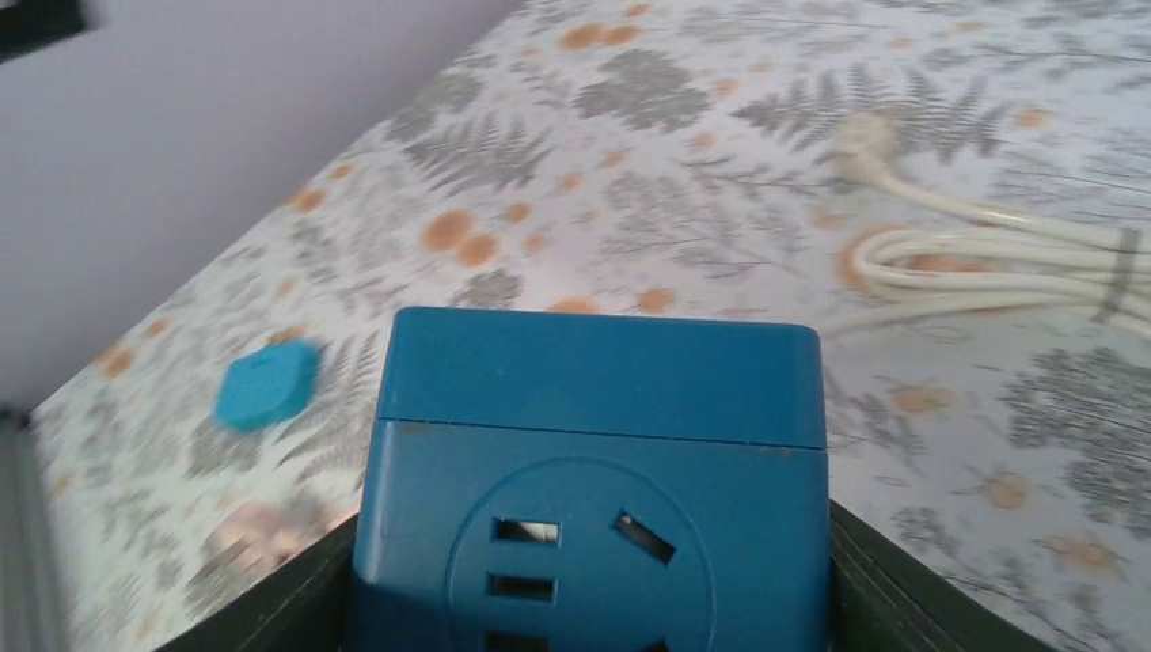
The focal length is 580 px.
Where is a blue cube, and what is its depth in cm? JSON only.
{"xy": [593, 515], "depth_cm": 6.8}
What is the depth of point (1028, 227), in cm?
23.4
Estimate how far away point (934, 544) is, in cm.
21.7
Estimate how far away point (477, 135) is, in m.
0.49
